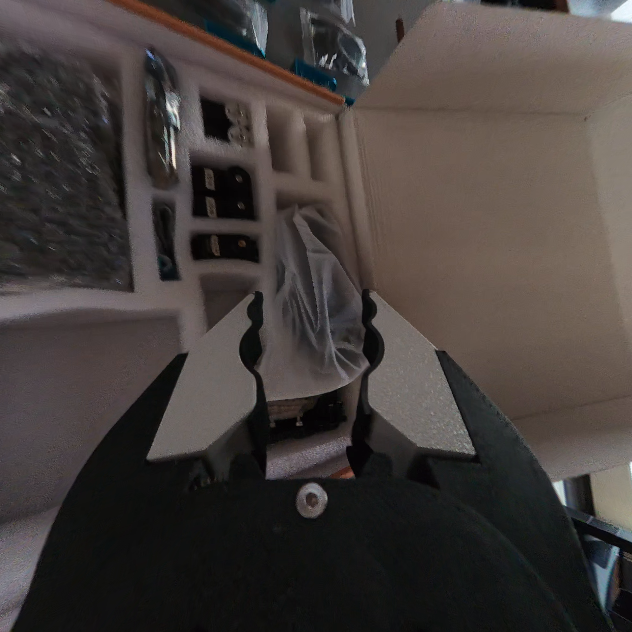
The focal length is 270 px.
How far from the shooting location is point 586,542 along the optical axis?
1269mm

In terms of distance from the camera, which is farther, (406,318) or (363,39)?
(363,39)

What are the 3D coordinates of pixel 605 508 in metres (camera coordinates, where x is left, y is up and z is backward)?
(-2.489, -1.654, -2.279)

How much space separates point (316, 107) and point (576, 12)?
142.5cm

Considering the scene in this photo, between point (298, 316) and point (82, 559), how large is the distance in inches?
5.71

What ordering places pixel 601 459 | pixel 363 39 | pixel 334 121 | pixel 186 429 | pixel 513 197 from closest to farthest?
pixel 186 429 < pixel 601 459 < pixel 334 121 < pixel 513 197 < pixel 363 39

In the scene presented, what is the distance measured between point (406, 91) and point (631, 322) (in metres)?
0.339

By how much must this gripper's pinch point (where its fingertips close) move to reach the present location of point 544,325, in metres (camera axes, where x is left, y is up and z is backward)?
(-0.237, -0.023, -0.119)

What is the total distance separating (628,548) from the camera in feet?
3.310

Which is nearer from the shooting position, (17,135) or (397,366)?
(397,366)

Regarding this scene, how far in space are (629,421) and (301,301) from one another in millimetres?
303

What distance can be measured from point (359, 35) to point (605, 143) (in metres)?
0.366

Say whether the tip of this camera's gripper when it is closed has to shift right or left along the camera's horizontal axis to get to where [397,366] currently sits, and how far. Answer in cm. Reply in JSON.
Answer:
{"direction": "right", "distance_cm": 2.8}

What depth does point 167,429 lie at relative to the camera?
0.220 ft

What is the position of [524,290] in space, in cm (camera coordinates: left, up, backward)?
(-21.3, 2.6, -27.1)

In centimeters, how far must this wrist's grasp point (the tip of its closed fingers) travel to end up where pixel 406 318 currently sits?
13.0

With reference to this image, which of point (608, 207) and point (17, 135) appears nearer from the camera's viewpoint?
point (17, 135)

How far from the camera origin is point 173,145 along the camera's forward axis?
0.179 m

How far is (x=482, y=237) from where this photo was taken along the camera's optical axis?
10.56 inches

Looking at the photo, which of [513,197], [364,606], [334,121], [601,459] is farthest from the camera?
[513,197]

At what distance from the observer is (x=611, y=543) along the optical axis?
3.429 ft

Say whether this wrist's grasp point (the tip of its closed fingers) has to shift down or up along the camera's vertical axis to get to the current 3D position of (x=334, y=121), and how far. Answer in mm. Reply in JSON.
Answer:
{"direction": "up", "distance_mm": 175}

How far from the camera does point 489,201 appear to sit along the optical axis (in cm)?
27.3

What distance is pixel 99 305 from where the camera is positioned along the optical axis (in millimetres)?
152

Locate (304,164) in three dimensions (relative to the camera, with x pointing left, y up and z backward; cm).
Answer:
(1.0, 13.4, -23.5)

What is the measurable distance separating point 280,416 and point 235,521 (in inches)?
6.70

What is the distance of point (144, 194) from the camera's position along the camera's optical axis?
0.171 meters
